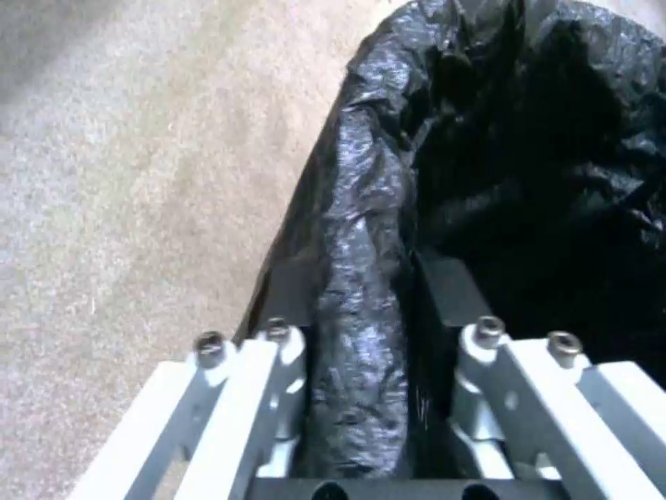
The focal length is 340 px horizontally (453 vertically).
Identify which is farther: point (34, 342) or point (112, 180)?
point (112, 180)

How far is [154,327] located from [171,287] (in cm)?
3.2

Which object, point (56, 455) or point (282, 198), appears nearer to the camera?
point (56, 455)

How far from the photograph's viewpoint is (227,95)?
0.42m

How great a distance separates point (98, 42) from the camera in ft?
1.28

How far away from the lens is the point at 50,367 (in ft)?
0.89

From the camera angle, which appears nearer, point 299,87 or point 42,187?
point 42,187

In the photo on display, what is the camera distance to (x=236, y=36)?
0.46 meters

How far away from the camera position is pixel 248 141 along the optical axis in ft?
1.33

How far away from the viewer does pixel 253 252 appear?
35.8 cm

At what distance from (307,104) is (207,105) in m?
0.13

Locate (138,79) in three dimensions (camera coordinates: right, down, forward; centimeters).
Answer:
(-22.6, -15.1, 39.1)

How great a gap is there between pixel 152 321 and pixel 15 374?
0.10m

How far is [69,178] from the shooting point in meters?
0.33

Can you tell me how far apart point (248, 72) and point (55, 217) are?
0.25 m

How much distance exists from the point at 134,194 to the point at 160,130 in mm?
68

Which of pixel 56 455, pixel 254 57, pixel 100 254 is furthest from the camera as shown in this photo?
pixel 254 57

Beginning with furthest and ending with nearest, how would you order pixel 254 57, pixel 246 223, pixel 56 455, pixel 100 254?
pixel 254 57
pixel 246 223
pixel 100 254
pixel 56 455

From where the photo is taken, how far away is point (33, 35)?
1.213 ft

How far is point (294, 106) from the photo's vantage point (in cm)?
44.6

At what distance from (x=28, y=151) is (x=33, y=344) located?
5.84 inches

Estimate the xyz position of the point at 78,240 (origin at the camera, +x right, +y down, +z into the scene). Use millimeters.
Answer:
(-236, -9, 311)

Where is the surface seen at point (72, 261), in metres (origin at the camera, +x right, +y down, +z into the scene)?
(-0.235, 0.005, 0.304)
